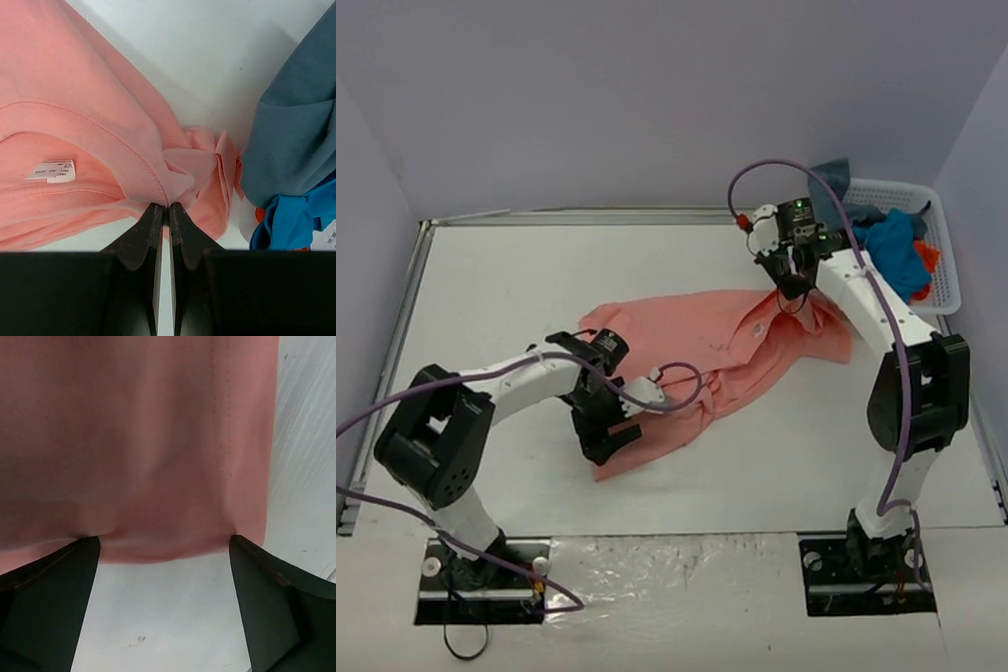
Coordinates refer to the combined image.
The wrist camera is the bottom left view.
the salmon-pink t-shirt near (108, 441) left/right of gripper:
left
the salmon-pink t-shirt near (108, 441) ahead of fingertips along the tool axis (centimeters):
1.3
